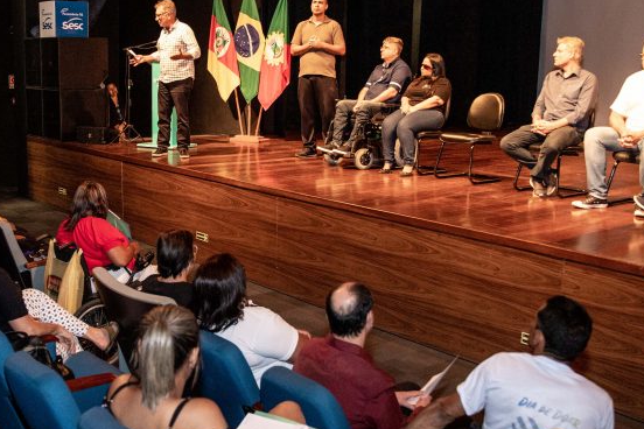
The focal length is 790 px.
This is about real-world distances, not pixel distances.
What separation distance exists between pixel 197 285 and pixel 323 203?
241 centimetres

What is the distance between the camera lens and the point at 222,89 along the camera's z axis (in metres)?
8.84

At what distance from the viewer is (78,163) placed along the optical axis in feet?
26.3

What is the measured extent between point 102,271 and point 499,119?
3.86 meters

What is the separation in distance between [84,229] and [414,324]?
6.54 feet

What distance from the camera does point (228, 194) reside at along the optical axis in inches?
237

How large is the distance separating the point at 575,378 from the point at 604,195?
129 inches

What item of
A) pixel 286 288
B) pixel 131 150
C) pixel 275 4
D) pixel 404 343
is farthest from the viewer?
pixel 275 4

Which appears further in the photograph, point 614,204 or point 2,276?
point 614,204

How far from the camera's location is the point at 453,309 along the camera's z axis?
4.50 metres

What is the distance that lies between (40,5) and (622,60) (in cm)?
660

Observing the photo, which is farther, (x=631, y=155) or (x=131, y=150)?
(x=131, y=150)

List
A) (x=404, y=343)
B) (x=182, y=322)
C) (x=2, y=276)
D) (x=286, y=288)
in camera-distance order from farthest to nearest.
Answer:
(x=286, y=288) > (x=404, y=343) > (x=2, y=276) > (x=182, y=322)

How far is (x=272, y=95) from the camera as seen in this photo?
340 inches

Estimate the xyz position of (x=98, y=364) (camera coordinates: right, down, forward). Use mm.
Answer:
(-821, 551, 2837)

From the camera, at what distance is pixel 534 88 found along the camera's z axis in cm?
1055

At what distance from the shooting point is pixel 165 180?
6.72 meters

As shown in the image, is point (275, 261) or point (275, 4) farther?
point (275, 4)

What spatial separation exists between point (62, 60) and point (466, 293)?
574 centimetres

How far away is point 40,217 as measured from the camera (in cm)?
798

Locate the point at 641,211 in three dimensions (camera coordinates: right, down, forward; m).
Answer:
(1.88, -0.02, 4.88)

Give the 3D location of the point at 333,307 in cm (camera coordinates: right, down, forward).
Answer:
(3, 30, 254)

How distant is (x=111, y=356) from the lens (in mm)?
3638
